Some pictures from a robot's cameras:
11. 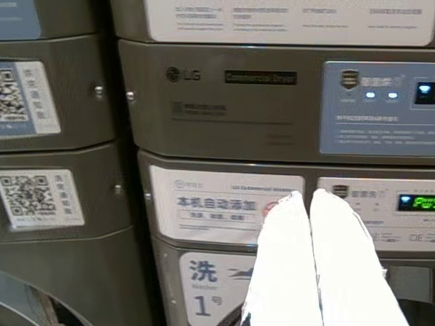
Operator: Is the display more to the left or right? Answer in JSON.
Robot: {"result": "right"}
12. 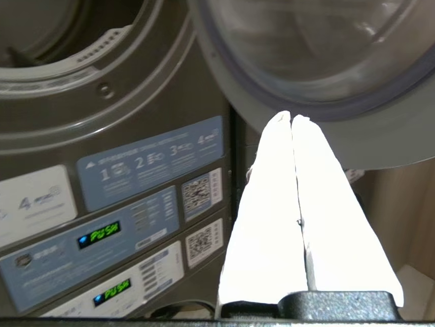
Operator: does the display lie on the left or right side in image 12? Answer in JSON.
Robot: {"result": "left"}
